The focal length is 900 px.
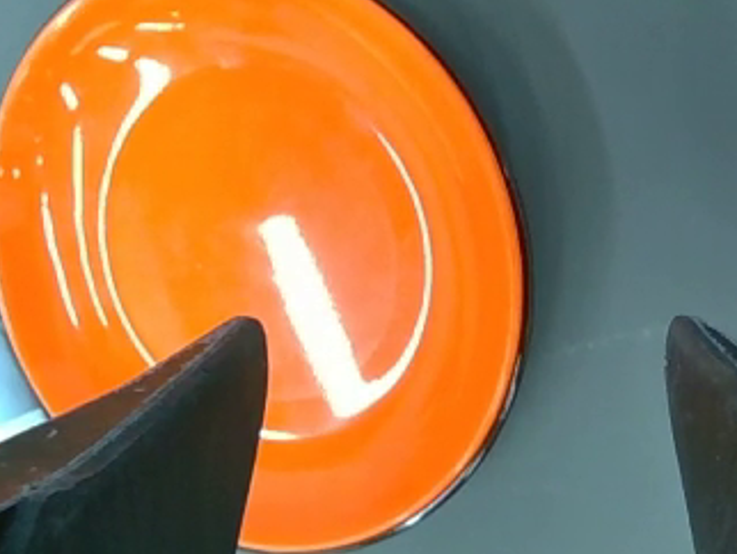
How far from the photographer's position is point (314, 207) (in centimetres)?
22.6

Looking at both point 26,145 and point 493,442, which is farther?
point 26,145

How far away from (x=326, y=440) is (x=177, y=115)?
91 mm

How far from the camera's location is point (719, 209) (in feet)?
0.638

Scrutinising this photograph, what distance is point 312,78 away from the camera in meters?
0.212

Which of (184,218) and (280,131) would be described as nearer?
(280,131)

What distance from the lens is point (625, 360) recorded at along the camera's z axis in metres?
0.213

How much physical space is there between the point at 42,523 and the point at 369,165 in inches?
5.77

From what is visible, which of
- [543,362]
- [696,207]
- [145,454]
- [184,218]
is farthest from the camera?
[184,218]

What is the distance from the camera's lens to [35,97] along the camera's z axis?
0.788 feet

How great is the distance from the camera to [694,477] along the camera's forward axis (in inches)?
5.02

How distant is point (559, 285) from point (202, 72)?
4.04 inches

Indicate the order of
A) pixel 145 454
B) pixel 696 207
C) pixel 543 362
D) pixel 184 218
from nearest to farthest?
pixel 145 454 → pixel 696 207 → pixel 543 362 → pixel 184 218

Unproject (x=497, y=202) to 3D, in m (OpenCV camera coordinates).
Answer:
(0.028, -0.016, 0.192)

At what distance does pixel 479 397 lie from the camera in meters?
0.206

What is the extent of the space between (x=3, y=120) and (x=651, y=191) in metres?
0.167

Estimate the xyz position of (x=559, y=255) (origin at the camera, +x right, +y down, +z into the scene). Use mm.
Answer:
(46, -5, 214)

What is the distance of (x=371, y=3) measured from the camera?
0.193 metres

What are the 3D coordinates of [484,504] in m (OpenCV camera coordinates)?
(0.031, 0.060, 0.240)

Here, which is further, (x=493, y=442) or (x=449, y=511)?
(x=449, y=511)

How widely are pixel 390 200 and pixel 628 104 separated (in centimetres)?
6.0

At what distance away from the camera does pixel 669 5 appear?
18.8 centimetres
